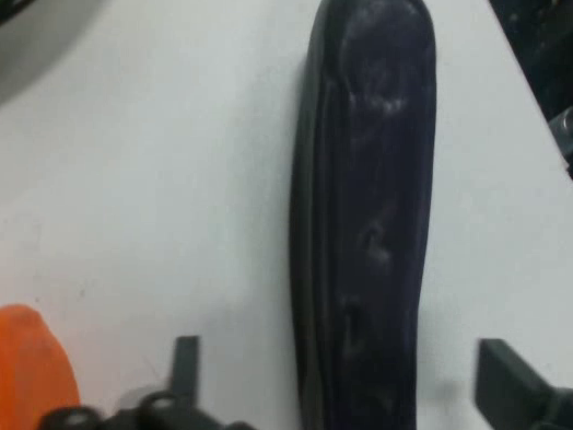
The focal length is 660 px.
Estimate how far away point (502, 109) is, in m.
0.229
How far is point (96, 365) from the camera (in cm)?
21.8
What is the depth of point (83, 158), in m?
0.226
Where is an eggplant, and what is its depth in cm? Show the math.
Position in the image: (363, 218)
Opposite edges: (290, 215), (427, 224)
Span in pixels = √((427 - 290)² + (224 - 215)²) = 137 px
Real span ≈ 4.3 cm
Distance = focal length · real span / span in pixels = 660 · 4.3 / 137 = 20.7 cm
